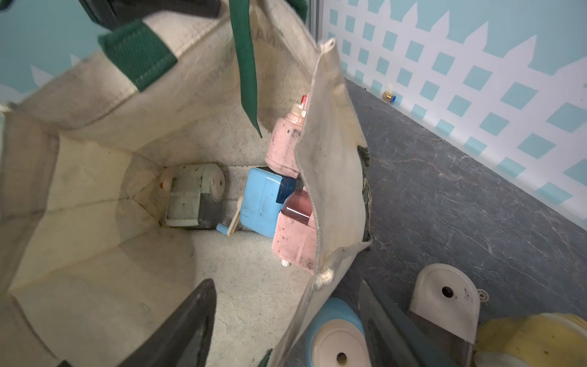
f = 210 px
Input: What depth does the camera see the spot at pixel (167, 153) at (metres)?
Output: Roughly 0.315 metres
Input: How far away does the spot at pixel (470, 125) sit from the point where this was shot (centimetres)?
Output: Roughly 38.4 centimetres
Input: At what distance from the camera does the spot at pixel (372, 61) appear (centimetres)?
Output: Roughly 50.3 centimetres
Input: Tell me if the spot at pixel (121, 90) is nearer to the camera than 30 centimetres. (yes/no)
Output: Yes
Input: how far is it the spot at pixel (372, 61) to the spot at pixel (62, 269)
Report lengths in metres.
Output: Roughly 0.625 metres
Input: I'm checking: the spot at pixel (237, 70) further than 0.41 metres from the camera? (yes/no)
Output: No
